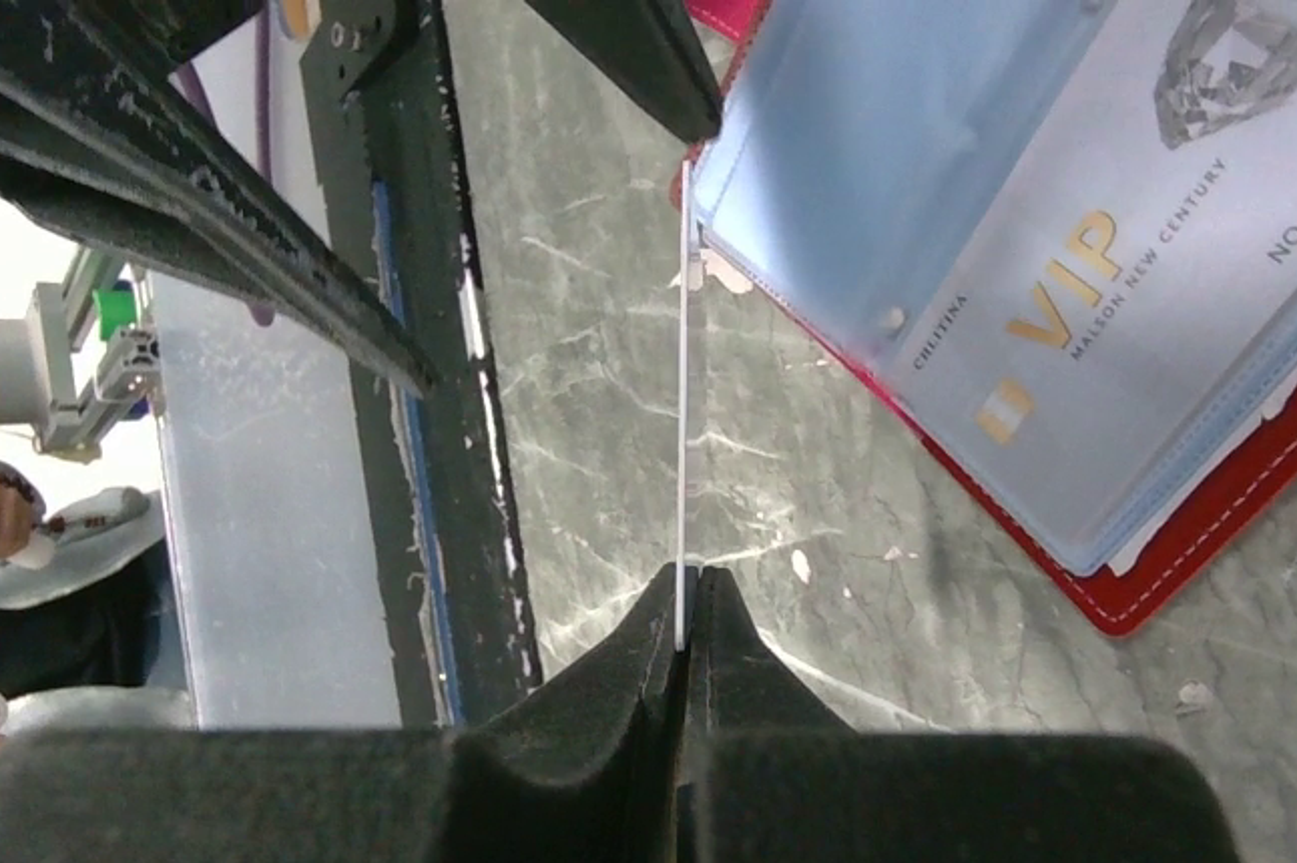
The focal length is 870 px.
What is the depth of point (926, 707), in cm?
20.0
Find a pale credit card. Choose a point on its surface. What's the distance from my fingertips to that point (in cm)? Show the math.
Where the fingertips would meet: at (694, 587), depth ~ 14.9 cm
Pale credit card: at (1229, 135), depth ~ 13.6 cm
Ahead = object depth - fingertip depth = 13.6 - 14.9 = -1.3 cm
Right of the fingertips ~ 8.5 cm
Down from the fingertips ~ -7.3 cm
Straight-line distance = sqrt(ahead**2 + right**2 + down**2) = sqrt((-1.3)**2 + 8.5**2 + (-7.3)**2) = 11.3 cm
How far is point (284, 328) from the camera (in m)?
0.474
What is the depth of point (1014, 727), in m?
0.185
